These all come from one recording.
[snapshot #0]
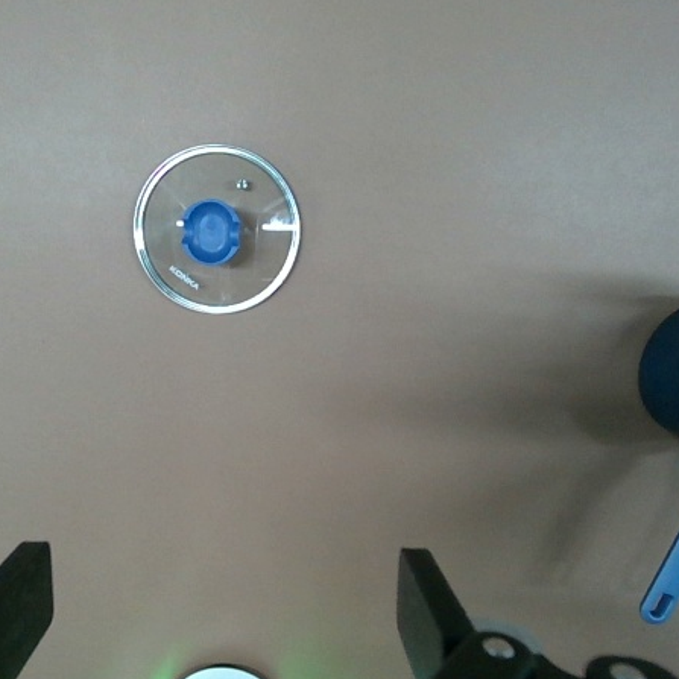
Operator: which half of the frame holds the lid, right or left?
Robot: left
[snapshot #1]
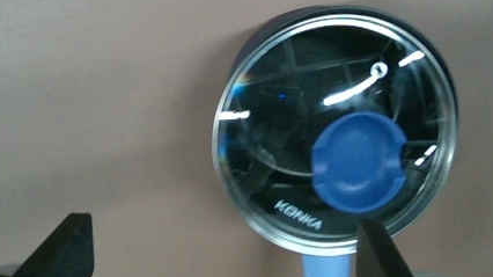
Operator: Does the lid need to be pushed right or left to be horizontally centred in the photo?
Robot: left
